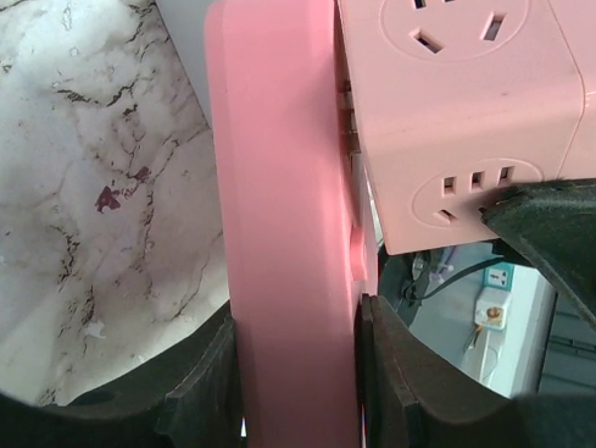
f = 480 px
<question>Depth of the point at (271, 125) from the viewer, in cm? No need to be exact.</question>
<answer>11 cm</answer>
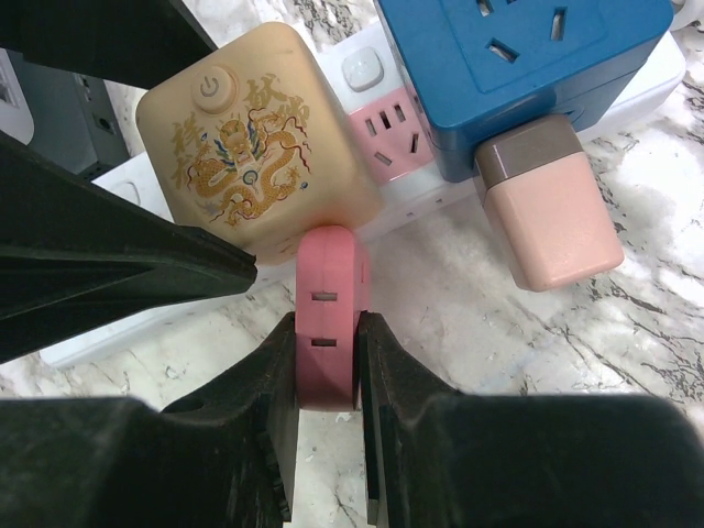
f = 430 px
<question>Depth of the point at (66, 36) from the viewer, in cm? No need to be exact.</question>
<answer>12 cm</answer>
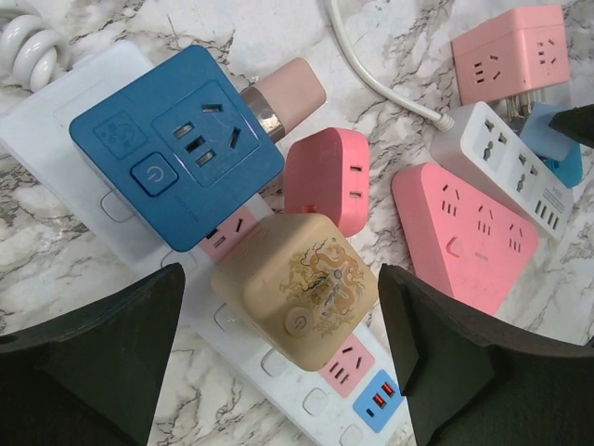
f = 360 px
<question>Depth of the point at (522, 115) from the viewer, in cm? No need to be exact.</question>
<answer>31 cm</answer>
